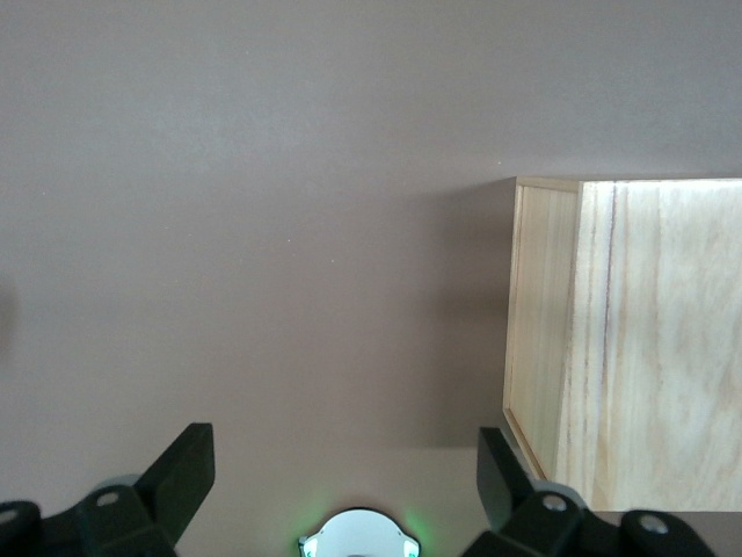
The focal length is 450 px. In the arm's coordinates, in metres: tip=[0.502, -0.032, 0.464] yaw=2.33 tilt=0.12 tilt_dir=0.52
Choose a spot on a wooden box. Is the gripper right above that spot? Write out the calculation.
Wooden box: at (624, 356)
Spot straight below the gripper: (376, 258)
Gap right in the image: about 0.241 m
Gap up in the image: about -0.067 m
Image right, in the arm's axes = (cos(yaw), sin(yaw)) = (cos(2.33), sin(2.33)) = (-0.688, 0.725)
Image up, in the arm's axes = (-sin(yaw), cos(yaw)) = (-0.725, -0.688)
Move = gap right * image right + gap up * image up = 0.241 * (-0.688, 0.725) + (-0.067) * (-0.725, -0.688) = (-0.117, 0.221) m
Goal = tip + move = (0.502, -0.032) + (-0.117, 0.221) = (0.385, 0.189) m
Distance to move = sqrt((-0.117)^2 + 0.221^2) = 0.250 m
Lined up (within 0.02 m)? 0.250 >= 0.02, so no
